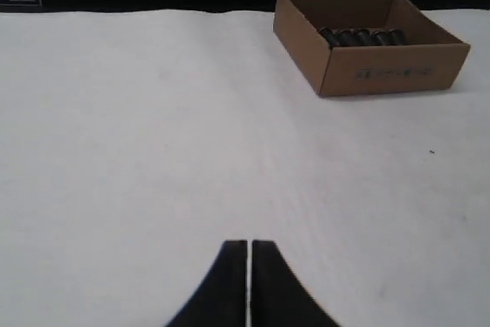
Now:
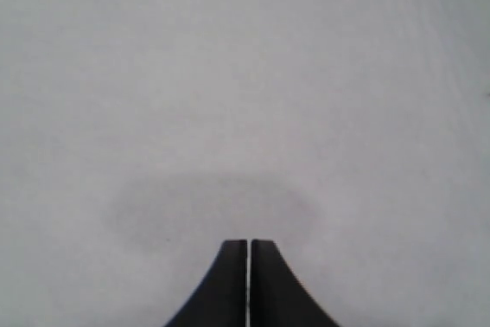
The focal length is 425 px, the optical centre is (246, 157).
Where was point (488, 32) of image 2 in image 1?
[369, 231]
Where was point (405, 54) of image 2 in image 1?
[302, 267]
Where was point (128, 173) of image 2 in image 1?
out of view
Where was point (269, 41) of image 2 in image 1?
[178, 278]
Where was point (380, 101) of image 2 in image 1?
hidden
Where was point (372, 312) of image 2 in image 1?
out of view
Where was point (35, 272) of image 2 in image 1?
out of view
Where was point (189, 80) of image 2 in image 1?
out of view
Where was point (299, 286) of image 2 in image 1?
on the gripper
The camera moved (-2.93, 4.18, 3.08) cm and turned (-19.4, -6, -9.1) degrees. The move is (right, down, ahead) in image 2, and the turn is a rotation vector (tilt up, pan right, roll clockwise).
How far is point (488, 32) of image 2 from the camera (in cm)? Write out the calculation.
In image 1: (369, 231)
Lens distortion: small
With the camera's turn undone = (369, 231) rotated by (19.4, 6, 9.1) degrees = (416, 109)
Parallax in y = 109 - 32 = 77 px
Pixels from centre = 109 - 157 = -48 px
Depth = (focal length * move down - pixels from centre * move ahead) / parallax = (425 * 4.18 - (-48) * 3.08) / 77 = (1776.5 - (-147.84)) / 77 = 1924.34 / 77 = 25.0 cm
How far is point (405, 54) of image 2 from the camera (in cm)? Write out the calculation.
In image 1: (302, 267)
Lens distortion: small
With the camera's turn undone = (302, 267) rotated by (19.4, 6, 9.1) degrees = (339, 133)
Parallax in y = 133 - 54 = 79 px
Pixels from centre = 133 - 157 = -24 px
Depth = (focal length * move down - pixels from centre * move ahead) / parallax = (425 * 4.18 - (-24) * 3.08) / 79 = (1776.5 - (-73.92)) / 79 = 1850.42 / 79 = 23.4 cm
